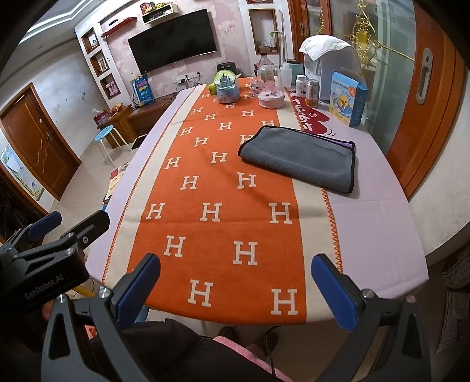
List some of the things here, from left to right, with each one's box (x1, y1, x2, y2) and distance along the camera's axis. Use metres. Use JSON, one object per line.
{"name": "blue stool", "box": [94, 125, 132, 167], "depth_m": 1.709}
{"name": "wooden cabinet", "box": [99, 105, 137, 148], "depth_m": 1.937}
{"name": "orange table runner", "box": [103, 79, 340, 324], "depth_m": 0.344}
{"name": "wooden cabinet", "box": [127, 99, 171, 137], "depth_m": 2.101}
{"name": "blue cardboard box", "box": [131, 74, 155, 107], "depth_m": 1.932}
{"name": "gray folded towel", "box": [238, 126, 355, 193], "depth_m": 0.405}
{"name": "white plastic bottle", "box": [296, 75, 307, 98], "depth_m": 0.608}
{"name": "metal can", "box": [306, 79, 320, 108], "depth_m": 0.583}
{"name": "blue cardboard box", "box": [330, 68, 368, 127], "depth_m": 0.418}

